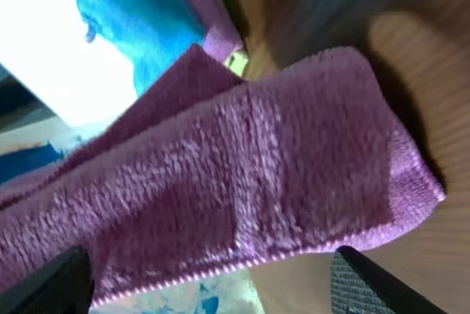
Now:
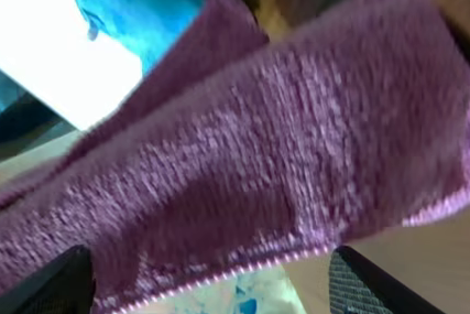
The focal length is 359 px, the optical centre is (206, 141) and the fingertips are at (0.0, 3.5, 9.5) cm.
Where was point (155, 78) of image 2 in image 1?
[139, 108]
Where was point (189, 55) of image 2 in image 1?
[170, 91]
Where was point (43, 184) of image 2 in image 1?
[36, 191]
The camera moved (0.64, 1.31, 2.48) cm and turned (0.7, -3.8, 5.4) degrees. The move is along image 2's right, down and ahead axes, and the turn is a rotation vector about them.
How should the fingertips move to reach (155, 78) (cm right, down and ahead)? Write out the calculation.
Same point in image 1: (139, 108)
Lens distortion: small
Corrected for the turn = (139, 108) rotated by (-0.7, 3.8, -5.4) degrees = (161, 118)
Parallax in y = 118 - 78 = 40 px
Pixels from centre = 118 - 141 = -23 px
Depth = (focal length * move down - pixels from centre * move ahead) / parallax = (359 * 1.31 - (-23) * 2.48) / 40 = (470.29 - (-57.04)) / 40 = 527.33 / 40 = 13.2 cm
Right of the camera = (x - centre x) * depth / focal length = (155 - 206) * 13.2 / 359 = -1.9 cm
Down from the camera = (y - centre y) * depth / focal length = (78 - 141) * 13.2 / 359 = -2.3 cm
From the fingertips = (right, down, depth) - fingertips = (-1.9, -2.3, 13.2) - (0.0, 3.5, 9.5) = (-1.9, -5.8, 3.7) cm
Is that point where the fingertips would close? no
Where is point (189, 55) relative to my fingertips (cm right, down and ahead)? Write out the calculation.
Same point in image 1: (170, 91)
Lens distortion: small
Corrected for the turn = (170, 91) rotated by (-0.7, 3.8, -5.4) degrees = (190, 98)
Parallax in y = 98 - 55 = 43 px
Pixels from centre = 98 - 141 = -43 px
Depth = (focal length * move down - pixels from centre * move ahead) / parallax = (359 * 1.31 - (-43) * 2.48) / 43 = (470.29 - (-106.64)) / 43 = 576.93 / 43 = 13.4 cm
Right of the camera = (x - centre x) * depth / focal length = (189 - 206) * 13.4 / 359 = -0.6 cm
Down from the camera = (y - centre y) * depth / focal length = (55 - 141) * 13.4 / 359 = -3.2 cm
From the fingertips = (right, down, depth) - fingertips = (-0.6, -3.2, 13.4) - (0.0, 3.5, 9.5) = (-0.6, -6.7, 3.9) cm
Is that point where the fingertips would close? no
